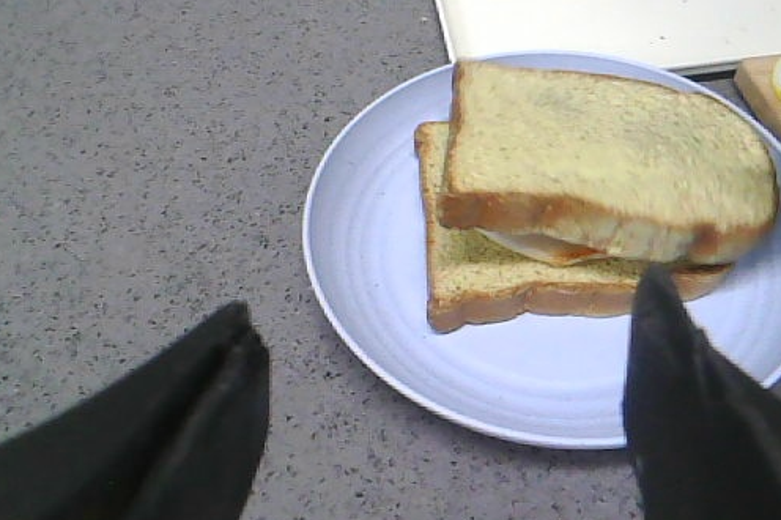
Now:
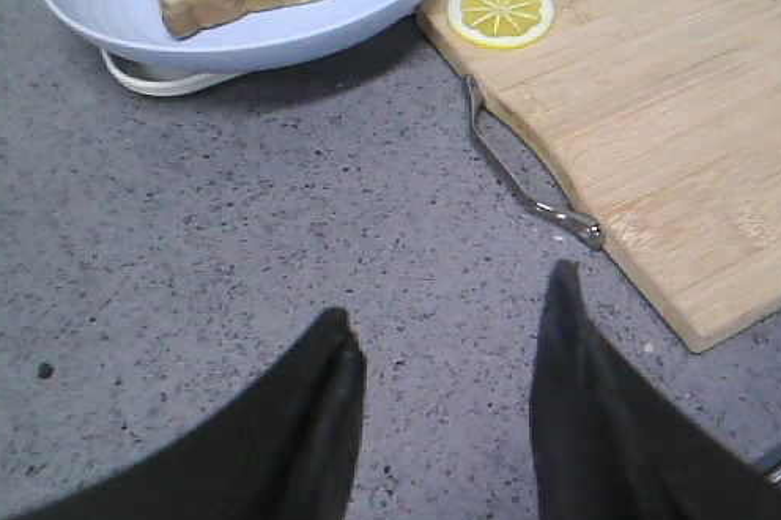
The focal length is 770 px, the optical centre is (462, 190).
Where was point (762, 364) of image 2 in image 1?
out of view
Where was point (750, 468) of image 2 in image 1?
on the gripper
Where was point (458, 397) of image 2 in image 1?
hidden
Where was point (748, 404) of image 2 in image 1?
out of view
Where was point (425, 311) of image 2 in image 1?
hidden
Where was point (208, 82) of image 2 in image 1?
hidden
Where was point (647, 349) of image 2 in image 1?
out of view
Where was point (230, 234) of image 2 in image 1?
hidden
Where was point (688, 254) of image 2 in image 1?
out of view
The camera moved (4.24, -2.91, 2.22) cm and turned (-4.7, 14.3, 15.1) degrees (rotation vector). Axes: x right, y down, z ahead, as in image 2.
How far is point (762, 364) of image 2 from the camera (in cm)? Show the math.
In image 1: out of view, so can't triangulate
Estimated depth ≈ 30.5 cm
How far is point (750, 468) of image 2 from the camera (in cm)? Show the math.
In image 1: it moves with the camera, so can't triangulate
Estimated depth ≈ 7.9 cm
